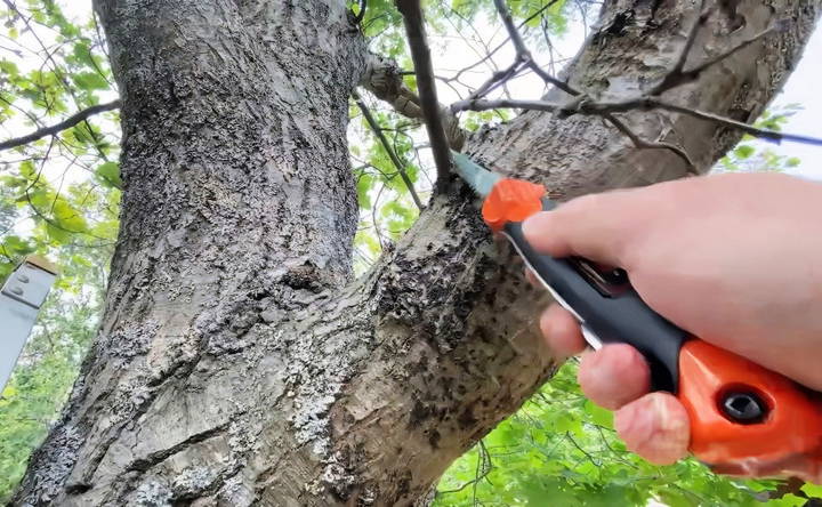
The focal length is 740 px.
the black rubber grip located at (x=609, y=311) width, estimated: 0.025 m
